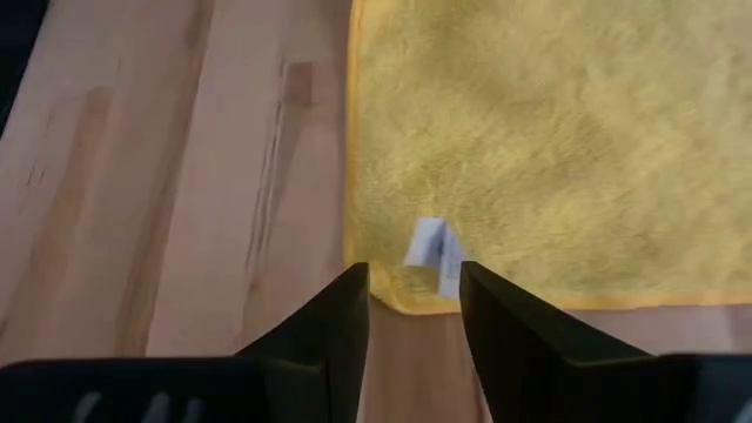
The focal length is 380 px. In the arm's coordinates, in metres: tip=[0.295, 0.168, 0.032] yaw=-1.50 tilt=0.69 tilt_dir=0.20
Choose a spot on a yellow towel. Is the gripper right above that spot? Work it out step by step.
Yellow towel: at (549, 113)
Spot straight below the gripper: (416, 293)
Offset right in the image: about 0.061 m
Offset up in the image: about 0.077 m
Image right, in the arm's axes = (cos(yaw), sin(yaw)) = (cos(-1.50), sin(-1.50)) = (0.071, -0.997)
Image up, in the arm's axes = (-sin(yaw), cos(yaw)) = (0.997, 0.071)
Move = offset right * image right + offset up * image up = 0.061 * (0.071, -0.997) + 0.077 * (0.997, 0.071) = (0.081, -0.055) m
New position = tip + move = (0.295, 0.168) + (0.081, -0.055) = (0.376, 0.113) m
Length of the move = sqrt(0.081^2 + (-0.055)^2) = 0.098 m
Lined up (within 0.02 m)? 0.098 >= 0.02, so no
